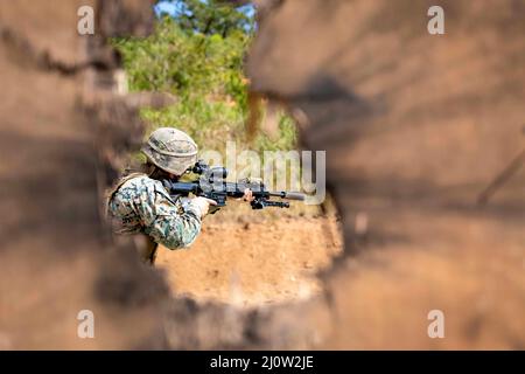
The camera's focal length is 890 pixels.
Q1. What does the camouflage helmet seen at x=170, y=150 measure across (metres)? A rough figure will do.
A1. 0.2

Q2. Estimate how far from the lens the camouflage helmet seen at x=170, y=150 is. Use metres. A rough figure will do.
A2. 4.8

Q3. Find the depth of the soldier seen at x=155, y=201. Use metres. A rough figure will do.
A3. 4.6

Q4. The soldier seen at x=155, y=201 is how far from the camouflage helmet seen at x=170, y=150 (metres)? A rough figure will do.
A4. 0.3

